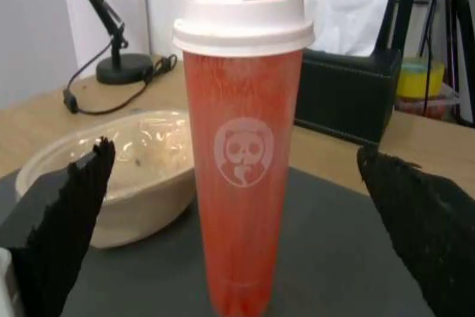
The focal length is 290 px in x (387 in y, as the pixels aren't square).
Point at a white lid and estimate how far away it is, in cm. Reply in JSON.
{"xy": [221, 24], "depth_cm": 16.1}
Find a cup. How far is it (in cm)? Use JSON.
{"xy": [241, 46], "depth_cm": 15.3}
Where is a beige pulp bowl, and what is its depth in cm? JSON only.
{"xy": [151, 183], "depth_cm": 25.5}
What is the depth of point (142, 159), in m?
0.365
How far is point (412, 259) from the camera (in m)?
0.094
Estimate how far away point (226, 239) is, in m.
0.207
